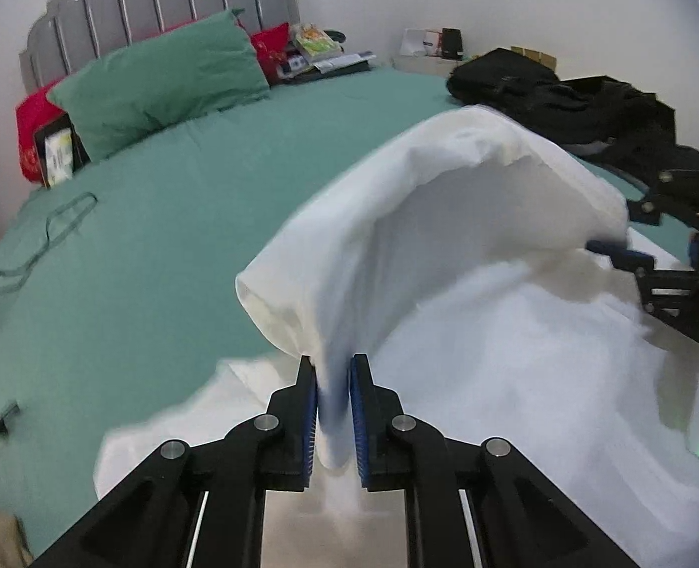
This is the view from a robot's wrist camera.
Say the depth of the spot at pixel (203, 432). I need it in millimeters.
144 mm
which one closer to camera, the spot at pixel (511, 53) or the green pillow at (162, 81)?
the spot at pixel (511, 53)
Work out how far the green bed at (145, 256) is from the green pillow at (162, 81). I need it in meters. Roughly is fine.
0.74 m
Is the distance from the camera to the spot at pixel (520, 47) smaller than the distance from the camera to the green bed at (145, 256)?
no
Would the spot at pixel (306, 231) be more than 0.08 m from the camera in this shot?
yes
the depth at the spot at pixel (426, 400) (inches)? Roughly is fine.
6 in
